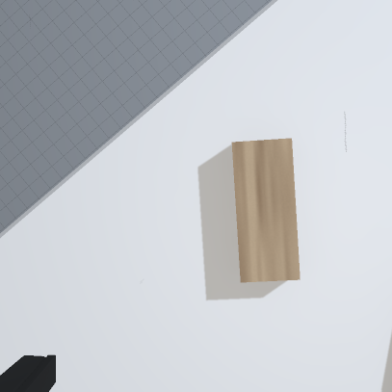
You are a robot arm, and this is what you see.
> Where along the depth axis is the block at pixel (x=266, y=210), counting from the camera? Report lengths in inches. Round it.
9 inches
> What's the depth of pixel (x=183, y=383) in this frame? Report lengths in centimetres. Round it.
26 centimetres
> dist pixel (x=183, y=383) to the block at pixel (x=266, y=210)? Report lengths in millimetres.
87 millimetres
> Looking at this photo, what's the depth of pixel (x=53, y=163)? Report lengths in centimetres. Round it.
109 centimetres
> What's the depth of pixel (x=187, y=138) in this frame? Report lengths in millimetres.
251 millimetres
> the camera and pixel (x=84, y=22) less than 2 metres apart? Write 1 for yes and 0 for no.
1
